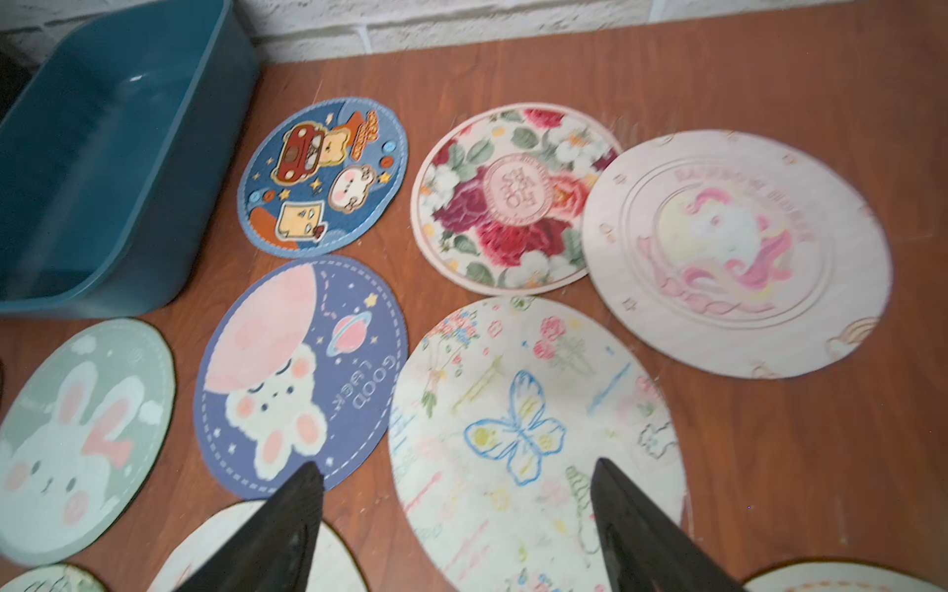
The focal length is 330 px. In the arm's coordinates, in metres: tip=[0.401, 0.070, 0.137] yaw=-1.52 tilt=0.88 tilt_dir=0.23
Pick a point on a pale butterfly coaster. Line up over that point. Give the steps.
Pale butterfly coaster: pixel (529, 425)
Going straight down, the gripper lands at: (502, 460)
Error right in the picture ≈ 0.018 m
Error up in the picture ≈ 0.018 m
Picture right, in the arm's axes = (cos(yaw), sin(yaw)) = (cos(-1.52), sin(-1.52)) = (0.051, -0.999)
Picture up, in the arm's axes = (-sin(yaw), cos(yaw)) = (0.999, 0.051)
Move = error right × picture right + error up × picture up = 0.018 × (0.051, -0.999) + 0.018 × (0.999, 0.051) = (0.019, -0.017) m
New position = tip + move = (0.401, 0.070) + (0.019, -0.017) = (0.420, 0.053) m
Length of the move = √(0.019² + (-0.017)²) = 0.025 m
Lined up already (within 0.02 m)? 0.025 ≥ 0.02, so no
